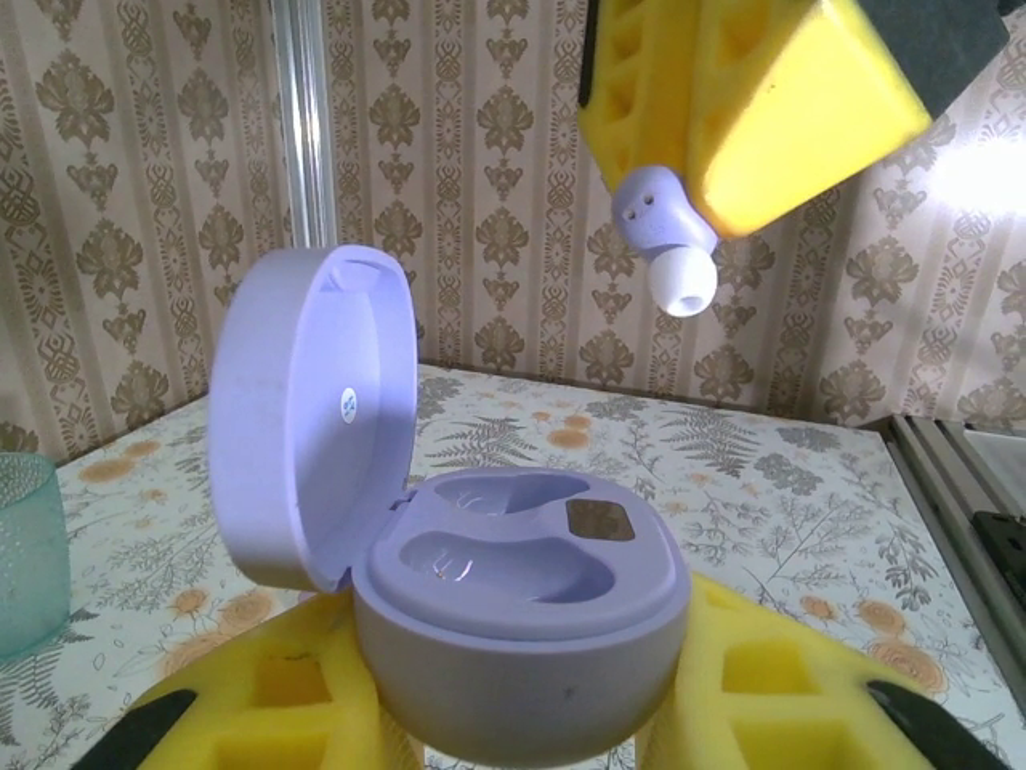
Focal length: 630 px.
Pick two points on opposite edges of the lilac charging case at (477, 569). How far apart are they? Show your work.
Actual span: about 5.6 cm
Endpoints: (225, 327), (640, 725)
Span in pixels = sqrt((640 - 225)^2 + (725 - 327)^2) = 575 px
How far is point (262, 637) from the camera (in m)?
0.070
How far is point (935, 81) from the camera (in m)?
0.104
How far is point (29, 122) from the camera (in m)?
0.490
